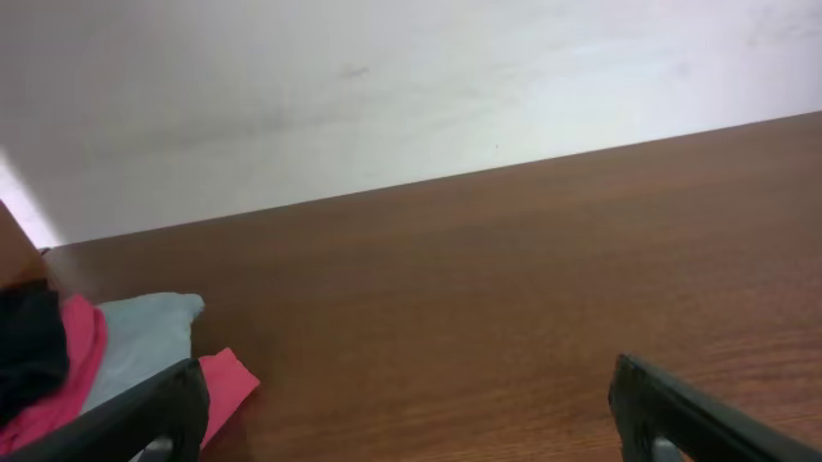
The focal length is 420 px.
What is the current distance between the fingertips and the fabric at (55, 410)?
About 0.328 metres.
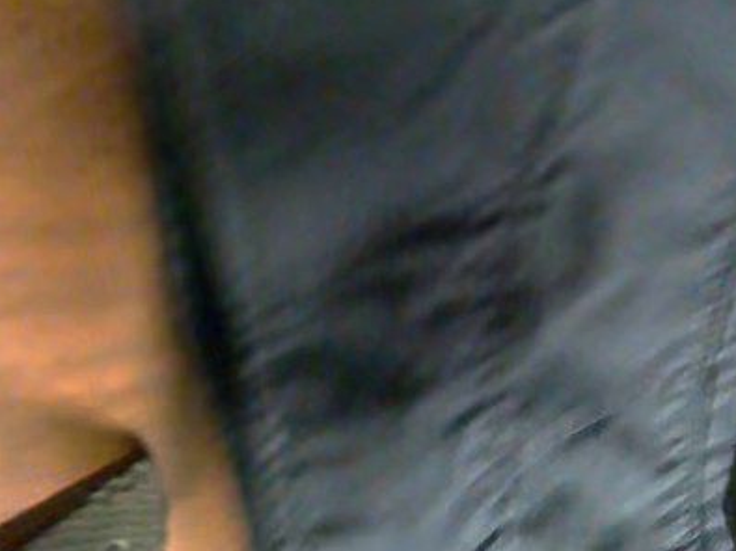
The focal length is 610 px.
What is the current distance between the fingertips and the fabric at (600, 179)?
About 0.067 metres.
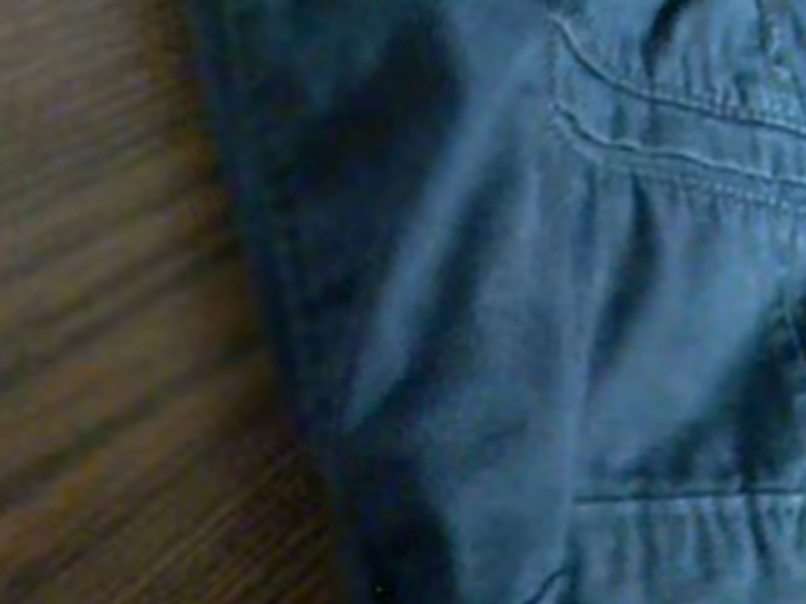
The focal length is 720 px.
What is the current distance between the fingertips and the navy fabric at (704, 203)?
About 0.089 metres.
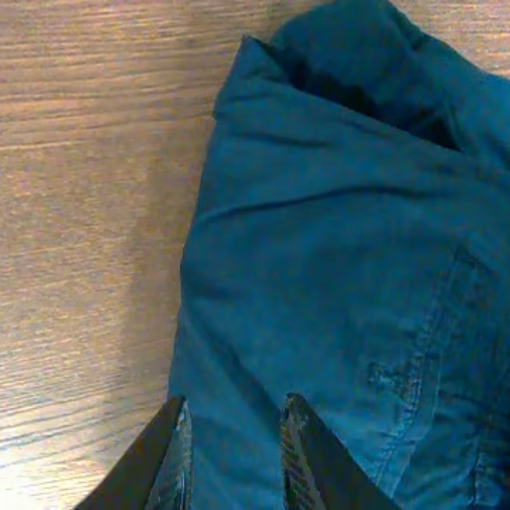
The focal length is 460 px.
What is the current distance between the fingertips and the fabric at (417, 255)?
About 0.202 metres.
